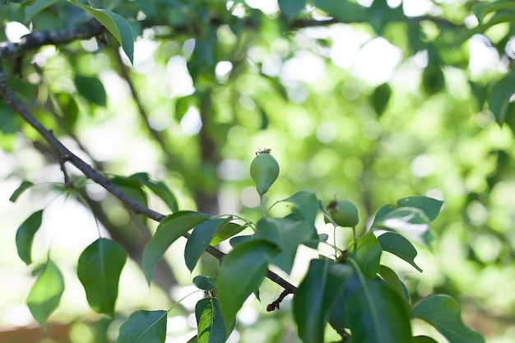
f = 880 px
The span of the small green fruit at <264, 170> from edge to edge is 0.8 inches.
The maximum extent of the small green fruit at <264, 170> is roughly 1.4 inches.
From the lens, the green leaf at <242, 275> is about 22.6 inches away.
